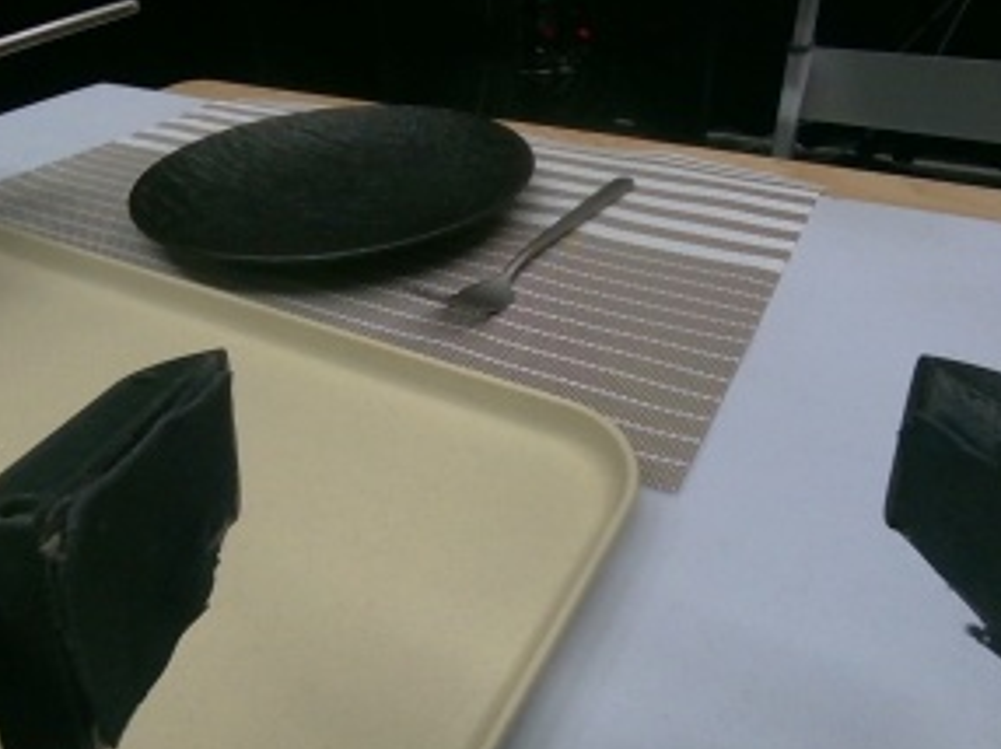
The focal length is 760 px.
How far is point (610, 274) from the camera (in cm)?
34.0
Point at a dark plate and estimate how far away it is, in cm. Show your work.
Location: (365, 180)
Endpoints: (130, 209), (533, 159)
Size in pixels = √((533 − 130)² + (209 − 159)²) = 406 px
Real size ≈ 20.2 cm
Depth = focal length × real size / size in pixels = 760 × 20.2 / 406 = 37.8 cm
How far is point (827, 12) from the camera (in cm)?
168.3
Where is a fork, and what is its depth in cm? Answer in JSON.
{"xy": [488, 295], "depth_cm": 32.7}
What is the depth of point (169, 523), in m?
0.076
